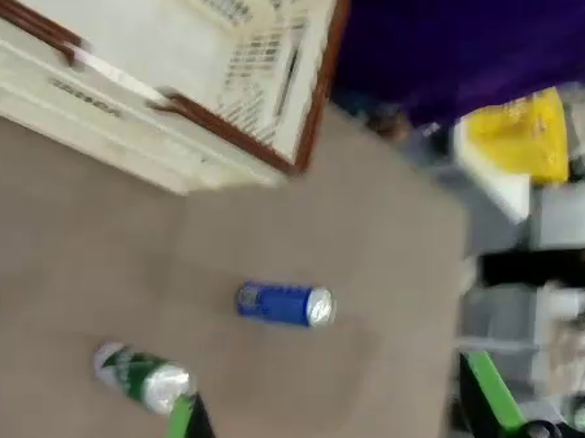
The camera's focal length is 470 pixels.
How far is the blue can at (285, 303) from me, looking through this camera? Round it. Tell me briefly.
The blue can at (285, 303) sits about 21 inches away.
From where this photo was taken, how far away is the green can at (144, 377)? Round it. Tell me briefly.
The depth is 16 inches.
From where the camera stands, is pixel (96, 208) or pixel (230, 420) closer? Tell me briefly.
That's pixel (96, 208).
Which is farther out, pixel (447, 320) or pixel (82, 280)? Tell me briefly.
Probably pixel (447, 320).
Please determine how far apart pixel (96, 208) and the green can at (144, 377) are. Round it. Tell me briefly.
~8 inches
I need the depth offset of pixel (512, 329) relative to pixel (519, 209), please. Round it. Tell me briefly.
by 68 inches
